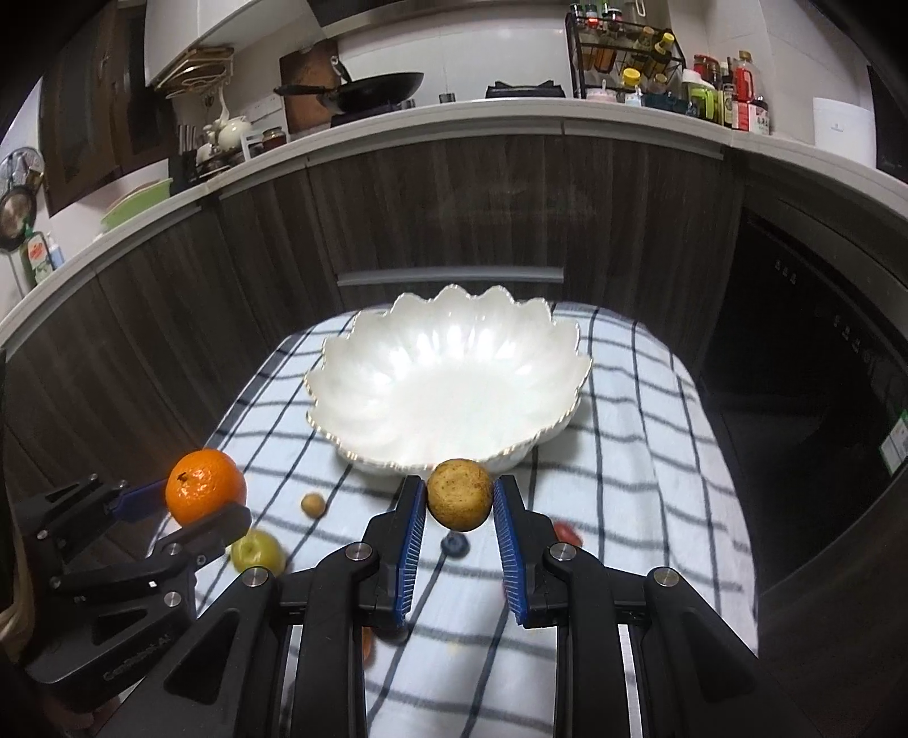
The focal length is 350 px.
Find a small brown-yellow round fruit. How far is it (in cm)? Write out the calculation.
Pixel: (459, 494)
Edge pixels: (459, 458), (459, 531)
Size in the image = 531 - 458 = 73 px
Physical size ≈ 2.6 cm
Distance = focal length × physical size / size in the image = 350 × 2.6 / 73 = 12.5 cm
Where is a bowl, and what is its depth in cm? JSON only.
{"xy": [340, 363], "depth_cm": 38.3}
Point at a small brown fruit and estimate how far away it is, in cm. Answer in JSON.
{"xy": [312, 504], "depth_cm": 28.0}
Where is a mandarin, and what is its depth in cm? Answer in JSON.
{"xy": [205, 486], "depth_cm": 12.4}
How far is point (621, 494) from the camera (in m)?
0.267
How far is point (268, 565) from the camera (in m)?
0.218
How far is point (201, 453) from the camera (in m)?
0.136
